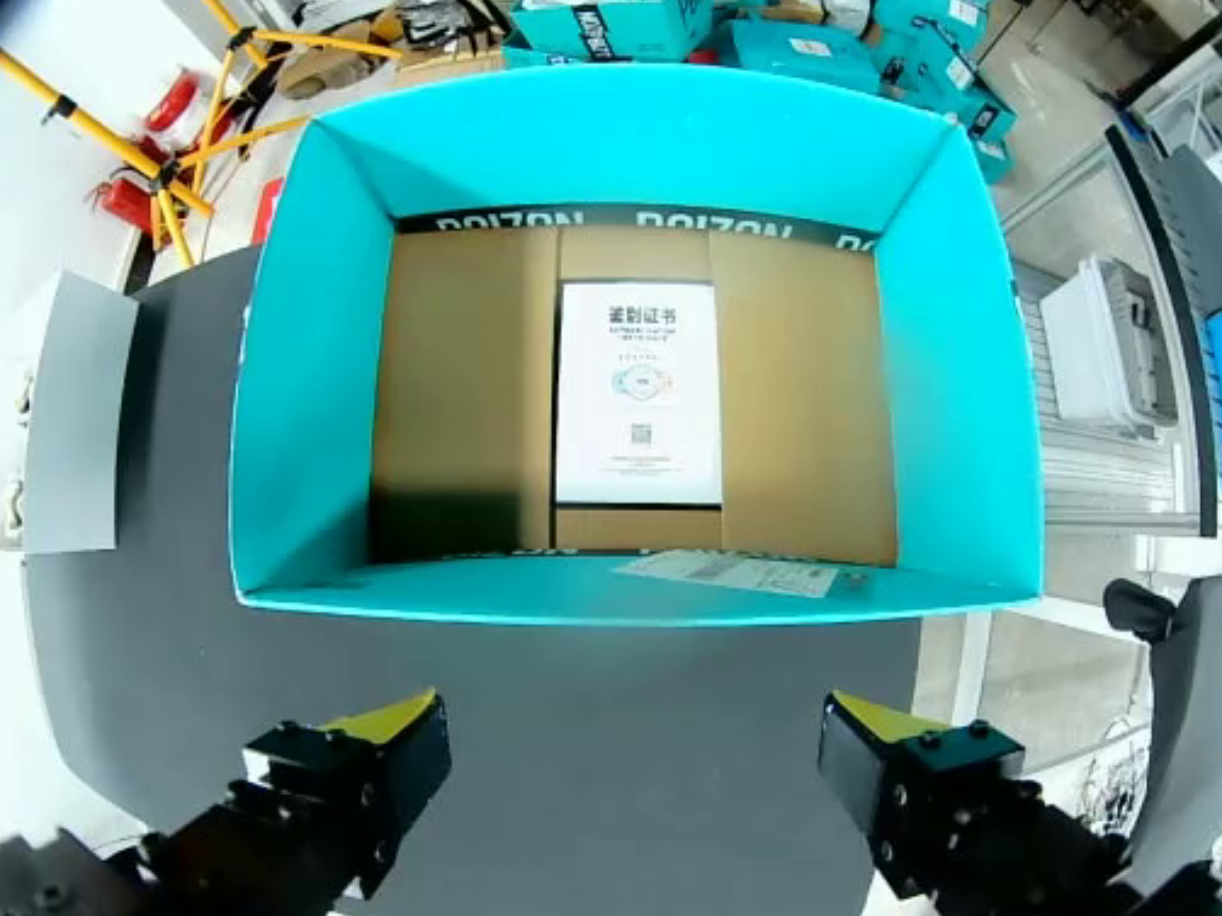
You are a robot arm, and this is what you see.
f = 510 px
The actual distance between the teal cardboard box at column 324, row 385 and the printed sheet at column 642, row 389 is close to 21.4 cm.
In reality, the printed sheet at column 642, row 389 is 11.2 cm wide.
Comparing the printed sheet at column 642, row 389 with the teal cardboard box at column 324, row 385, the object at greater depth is the printed sheet.
